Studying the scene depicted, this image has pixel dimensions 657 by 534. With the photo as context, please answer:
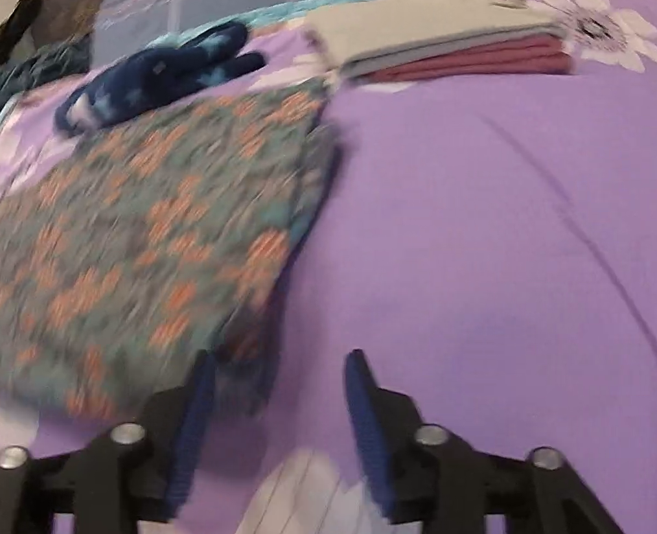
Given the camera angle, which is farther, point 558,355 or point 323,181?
point 323,181

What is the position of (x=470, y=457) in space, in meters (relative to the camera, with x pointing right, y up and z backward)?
(0.031, -0.039, -0.072)

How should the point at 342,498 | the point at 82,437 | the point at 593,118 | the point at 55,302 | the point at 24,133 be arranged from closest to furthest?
1. the point at 342,498
2. the point at 82,437
3. the point at 593,118
4. the point at 55,302
5. the point at 24,133

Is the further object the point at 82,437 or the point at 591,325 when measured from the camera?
the point at 82,437

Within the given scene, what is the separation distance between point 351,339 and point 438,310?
0.123 ft

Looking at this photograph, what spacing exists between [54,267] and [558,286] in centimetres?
34.4

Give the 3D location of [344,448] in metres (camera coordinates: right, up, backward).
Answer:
(0.007, -0.067, -0.138)

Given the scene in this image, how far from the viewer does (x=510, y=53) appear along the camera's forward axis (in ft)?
0.931

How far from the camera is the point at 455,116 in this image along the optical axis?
0.792 feet

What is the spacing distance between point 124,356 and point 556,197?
240 mm

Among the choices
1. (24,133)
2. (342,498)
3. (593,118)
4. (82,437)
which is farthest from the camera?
(24,133)

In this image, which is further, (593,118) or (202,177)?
(202,177)

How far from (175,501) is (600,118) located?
29.4 cm

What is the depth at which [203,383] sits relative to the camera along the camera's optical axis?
9.9cm

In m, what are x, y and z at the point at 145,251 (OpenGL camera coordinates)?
(-0.122, 0.010, -0.247)

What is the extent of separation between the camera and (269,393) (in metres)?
0.159

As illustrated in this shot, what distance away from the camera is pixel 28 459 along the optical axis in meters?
0.057

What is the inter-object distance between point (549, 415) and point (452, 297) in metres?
0.062

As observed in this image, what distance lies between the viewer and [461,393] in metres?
0.134

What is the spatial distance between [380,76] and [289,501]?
0.967 feet

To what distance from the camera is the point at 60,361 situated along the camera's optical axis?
20.5 centimetres

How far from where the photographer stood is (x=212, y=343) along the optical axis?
0.174m

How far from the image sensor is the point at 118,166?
0.342m
